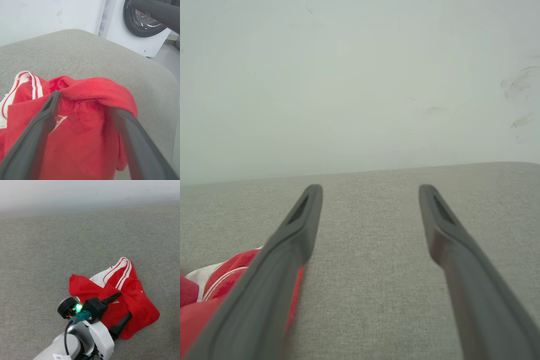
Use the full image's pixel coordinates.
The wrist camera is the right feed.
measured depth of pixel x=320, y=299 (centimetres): 23.6
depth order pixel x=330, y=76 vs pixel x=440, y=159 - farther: pixel x=440, y=159
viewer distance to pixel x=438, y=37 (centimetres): 48.3
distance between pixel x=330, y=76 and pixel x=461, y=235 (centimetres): 52.4
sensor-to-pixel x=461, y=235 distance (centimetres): 7.7
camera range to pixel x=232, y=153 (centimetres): 63.2
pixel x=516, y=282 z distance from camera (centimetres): 23.2
